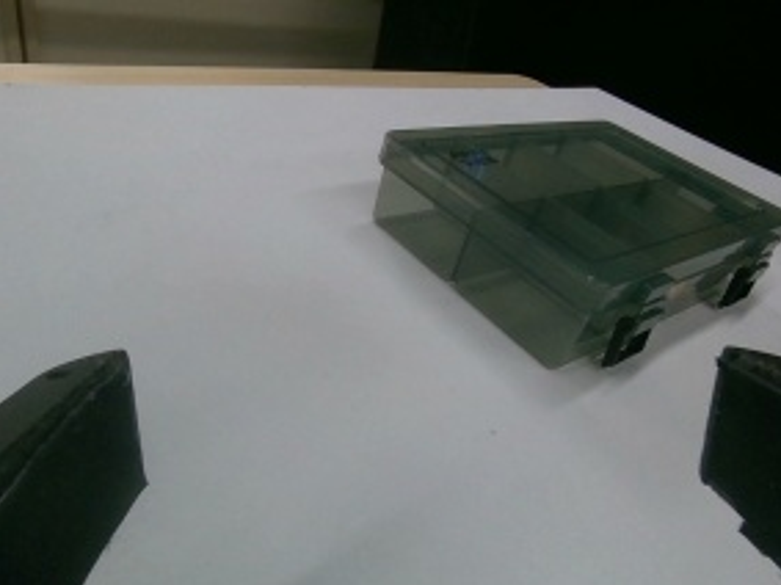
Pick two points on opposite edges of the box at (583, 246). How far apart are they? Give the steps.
Real size ≈ 17.8 cm
Endpoints: (381, 145), (695, 302)
Size in the image = √((695 − 381)² + (302 − 145)²) = 351 px
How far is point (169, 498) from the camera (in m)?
0.165
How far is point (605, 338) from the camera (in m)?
0.254
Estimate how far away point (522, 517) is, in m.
0.187
